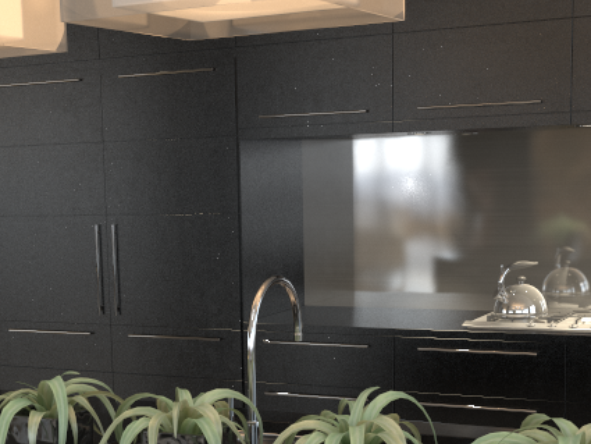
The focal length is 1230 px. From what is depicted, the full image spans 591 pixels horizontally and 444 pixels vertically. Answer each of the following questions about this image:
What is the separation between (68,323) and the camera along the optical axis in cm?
596

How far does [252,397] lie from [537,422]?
693 mm

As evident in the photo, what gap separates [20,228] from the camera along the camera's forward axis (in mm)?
6050

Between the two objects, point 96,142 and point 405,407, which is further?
point 96,142

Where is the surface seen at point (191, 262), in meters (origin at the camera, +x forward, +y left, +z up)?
(5.66, 0.48, -0.18)

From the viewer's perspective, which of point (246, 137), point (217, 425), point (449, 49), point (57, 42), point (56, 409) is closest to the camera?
point (217, 425)

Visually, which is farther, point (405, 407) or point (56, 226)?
point (56, 226)

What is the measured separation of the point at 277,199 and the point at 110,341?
1.05m

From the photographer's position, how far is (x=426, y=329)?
5.23 meters

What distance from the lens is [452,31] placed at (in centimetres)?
511

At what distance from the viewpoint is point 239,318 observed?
5571 mm

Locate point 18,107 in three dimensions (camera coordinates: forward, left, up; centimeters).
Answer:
(601, 135, 56)

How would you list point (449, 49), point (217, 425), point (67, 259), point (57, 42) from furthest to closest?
point (67, 259) > point (449, 49) > point (57, 42) > point (217, 425)

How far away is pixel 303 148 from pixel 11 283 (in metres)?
1.60

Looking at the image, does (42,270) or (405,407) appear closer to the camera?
(405,407)

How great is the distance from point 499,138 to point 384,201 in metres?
0.61

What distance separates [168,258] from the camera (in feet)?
18.7

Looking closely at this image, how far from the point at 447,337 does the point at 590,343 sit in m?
0.57

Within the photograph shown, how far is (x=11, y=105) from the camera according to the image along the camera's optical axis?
6026mm

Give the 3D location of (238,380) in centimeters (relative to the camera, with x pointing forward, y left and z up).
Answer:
(560, 26, -72)

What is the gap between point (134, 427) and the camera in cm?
242

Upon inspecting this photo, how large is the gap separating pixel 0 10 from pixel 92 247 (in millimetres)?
3019

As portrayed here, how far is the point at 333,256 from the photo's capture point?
20.1ft
